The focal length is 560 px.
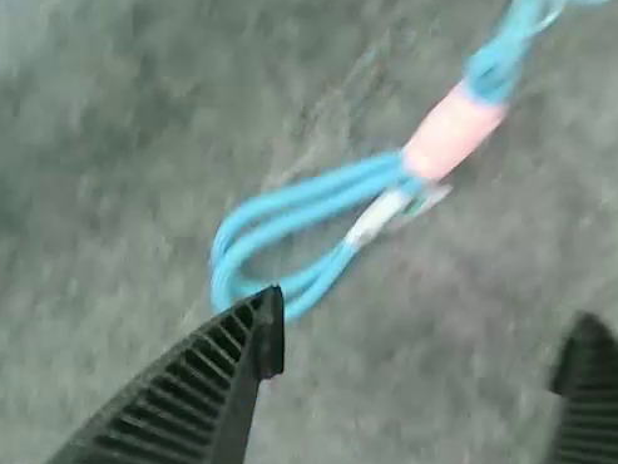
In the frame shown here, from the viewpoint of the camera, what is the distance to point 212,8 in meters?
0.20

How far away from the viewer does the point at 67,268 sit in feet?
0.65

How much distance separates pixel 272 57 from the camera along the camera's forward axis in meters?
0.20

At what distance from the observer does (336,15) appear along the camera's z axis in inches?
7.97

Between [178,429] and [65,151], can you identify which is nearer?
[178,429]

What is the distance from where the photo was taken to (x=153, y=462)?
82mm

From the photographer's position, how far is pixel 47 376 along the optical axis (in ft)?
0.65

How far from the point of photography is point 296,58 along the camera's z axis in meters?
0.20

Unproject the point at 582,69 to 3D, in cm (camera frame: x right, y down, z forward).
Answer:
(10.4, -6.2, 21.1)

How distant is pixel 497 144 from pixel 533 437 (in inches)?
4.35

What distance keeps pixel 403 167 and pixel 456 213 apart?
30 millimetres

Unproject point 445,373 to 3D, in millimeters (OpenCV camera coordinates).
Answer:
(50, 52, 208)

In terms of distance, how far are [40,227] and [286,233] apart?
0.271ft

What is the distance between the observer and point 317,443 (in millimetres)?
205

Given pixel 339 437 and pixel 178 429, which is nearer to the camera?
pixel 178 429

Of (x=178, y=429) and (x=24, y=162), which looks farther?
(x=24, y=162)

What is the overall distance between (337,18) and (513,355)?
14.0cm

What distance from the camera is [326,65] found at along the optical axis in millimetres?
202

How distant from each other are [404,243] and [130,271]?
0.10m

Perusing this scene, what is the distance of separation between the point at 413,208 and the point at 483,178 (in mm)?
29

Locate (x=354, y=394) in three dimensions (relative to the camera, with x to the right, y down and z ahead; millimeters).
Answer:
(16, 59, 206)
